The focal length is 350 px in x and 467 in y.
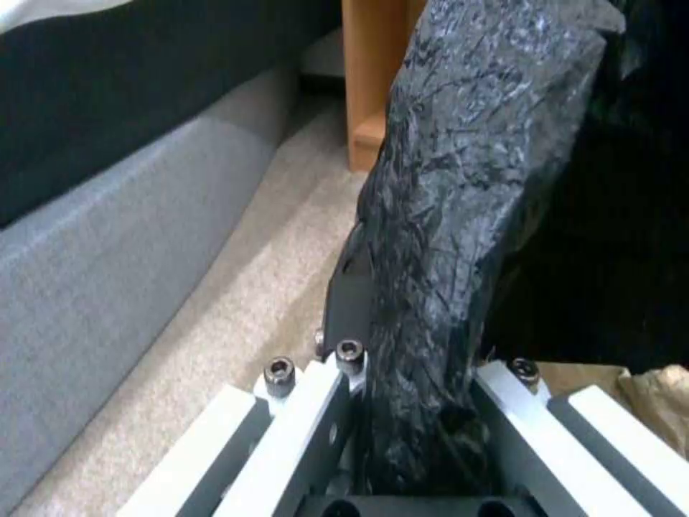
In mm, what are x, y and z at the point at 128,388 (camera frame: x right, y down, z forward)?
(-276, 121, 441)

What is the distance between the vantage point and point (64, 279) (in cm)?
36.5

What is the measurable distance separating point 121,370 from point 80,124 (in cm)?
22.5

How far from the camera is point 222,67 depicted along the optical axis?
0.52 metres

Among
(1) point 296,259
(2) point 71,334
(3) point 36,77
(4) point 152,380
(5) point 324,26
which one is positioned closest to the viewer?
(3) point 36,77

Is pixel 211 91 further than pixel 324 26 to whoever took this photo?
No

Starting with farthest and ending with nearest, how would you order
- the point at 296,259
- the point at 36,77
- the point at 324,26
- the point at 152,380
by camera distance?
the point at 324,26
the point at 296,259
the point at 152,380
the point at 36,77

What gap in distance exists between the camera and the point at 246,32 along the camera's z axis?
0.53 metres

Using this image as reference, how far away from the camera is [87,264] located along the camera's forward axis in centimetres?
38.6

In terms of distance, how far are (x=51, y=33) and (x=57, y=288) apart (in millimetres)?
184

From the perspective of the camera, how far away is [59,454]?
1.261 feet

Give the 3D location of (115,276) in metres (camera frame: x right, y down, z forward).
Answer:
(-0.277, 0.013, 0.419)

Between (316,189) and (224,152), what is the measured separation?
0.655ft

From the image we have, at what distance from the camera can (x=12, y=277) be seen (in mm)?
325

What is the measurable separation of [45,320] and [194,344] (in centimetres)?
16.6

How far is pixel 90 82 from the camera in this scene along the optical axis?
356 mm

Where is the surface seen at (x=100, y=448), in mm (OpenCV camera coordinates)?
(-278, 158, 392)

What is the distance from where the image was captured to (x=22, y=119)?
0.32 meters

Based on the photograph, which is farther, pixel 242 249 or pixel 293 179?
pixel 293 179

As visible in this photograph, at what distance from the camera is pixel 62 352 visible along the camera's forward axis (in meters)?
0.37

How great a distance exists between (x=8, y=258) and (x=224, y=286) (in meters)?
0.26

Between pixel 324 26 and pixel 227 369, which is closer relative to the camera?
pixel 227 369

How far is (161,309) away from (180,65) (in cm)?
24.7
